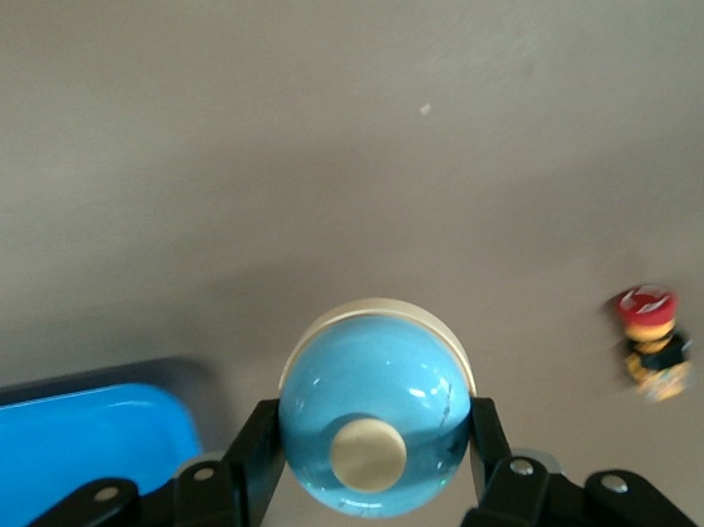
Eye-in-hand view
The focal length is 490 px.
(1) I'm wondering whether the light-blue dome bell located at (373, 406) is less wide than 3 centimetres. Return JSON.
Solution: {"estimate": false}
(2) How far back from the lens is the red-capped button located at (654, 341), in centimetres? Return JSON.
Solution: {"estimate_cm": 34.5}
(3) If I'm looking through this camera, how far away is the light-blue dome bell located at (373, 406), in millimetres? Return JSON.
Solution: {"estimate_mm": 131}
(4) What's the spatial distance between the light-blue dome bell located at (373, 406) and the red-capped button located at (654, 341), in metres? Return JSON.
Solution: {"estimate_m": 0.284}
